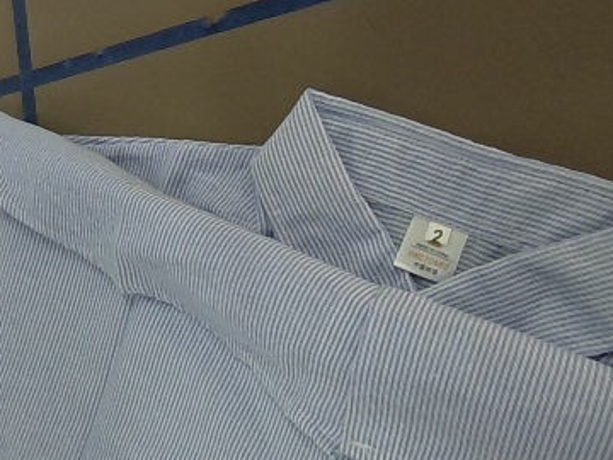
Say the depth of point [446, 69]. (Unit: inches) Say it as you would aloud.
fourteen inches
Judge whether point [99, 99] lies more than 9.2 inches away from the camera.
yes
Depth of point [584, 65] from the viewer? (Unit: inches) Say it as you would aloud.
thirteen inches
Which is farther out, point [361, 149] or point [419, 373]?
point [361, 149]
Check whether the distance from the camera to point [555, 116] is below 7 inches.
no
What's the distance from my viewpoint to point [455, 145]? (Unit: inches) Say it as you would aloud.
fourteen inches
